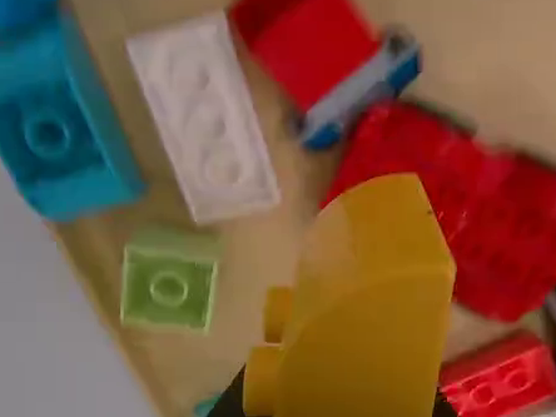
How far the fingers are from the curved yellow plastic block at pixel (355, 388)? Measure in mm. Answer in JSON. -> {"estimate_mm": 34}
